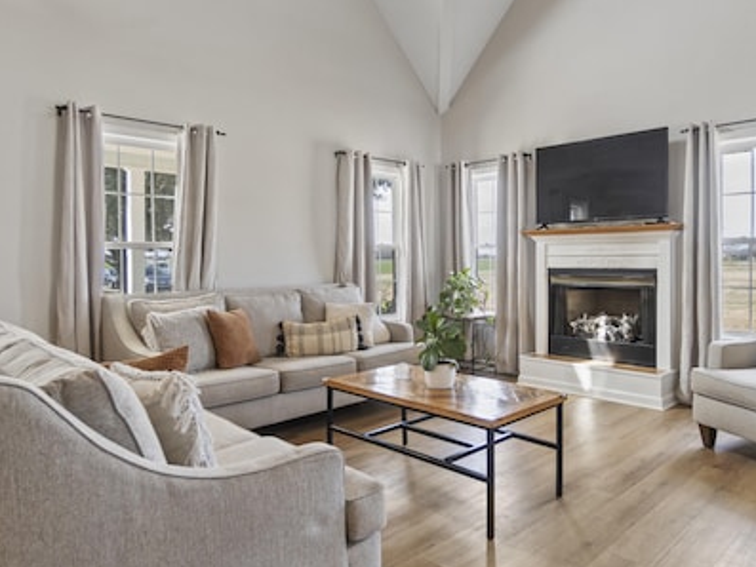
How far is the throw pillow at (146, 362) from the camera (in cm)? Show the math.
Opposite edges: (105, 364), (188, 347)
Physical size ≈ 39.8 cm
Size in the image = √((188 − 105)² + (364 − 347)²) = 85 px
Focal length ≈ 560 px
Distance = focal length × physical size / size in the image = 560 × 39.8 / 85 = 262.2 cm
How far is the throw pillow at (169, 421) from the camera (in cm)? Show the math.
Opposite edges: (129, 364), (192, 467)
Physical size ≈ 33.7 cm
Size in the image = √((192 − 129)² + (467 − 364)²) = 121 px
Distance = focal length × physical size / size in the image = 560 × 33.7 / 121 = 156.0 cm
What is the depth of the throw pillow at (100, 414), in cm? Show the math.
Opposite edges: (51, 379), (165, 461)
Physical size ≈ 32.9 cm
Size in the image = √((165 − 51)² + (461 − 379)²) = 140 px
Distance = focal length × physical size / size in the image = 560 × 32.9 / 140 = 131.6 cm
